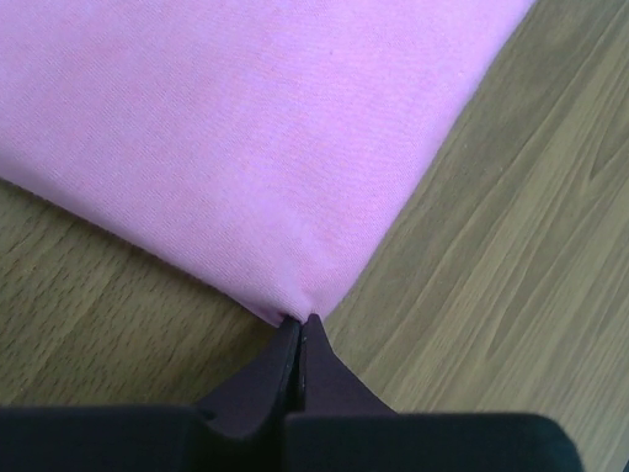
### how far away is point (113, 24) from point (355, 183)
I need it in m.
0.075 metres

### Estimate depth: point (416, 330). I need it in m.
0.181 metres

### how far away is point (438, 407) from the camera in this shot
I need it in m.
0.195 metres

